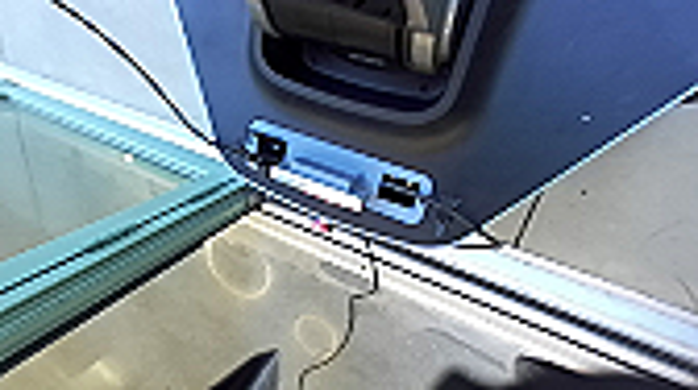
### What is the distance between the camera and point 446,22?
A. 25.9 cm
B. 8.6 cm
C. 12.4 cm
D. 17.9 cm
A. 25.9 cm

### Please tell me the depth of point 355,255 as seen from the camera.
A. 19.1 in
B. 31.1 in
B. 31.1 in

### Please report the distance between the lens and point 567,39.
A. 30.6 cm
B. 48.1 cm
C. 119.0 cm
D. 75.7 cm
A. 30.6 cm

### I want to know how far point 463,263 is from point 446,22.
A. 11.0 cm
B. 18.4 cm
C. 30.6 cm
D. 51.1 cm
D. 51.1 cm

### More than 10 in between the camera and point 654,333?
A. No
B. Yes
B. Yes

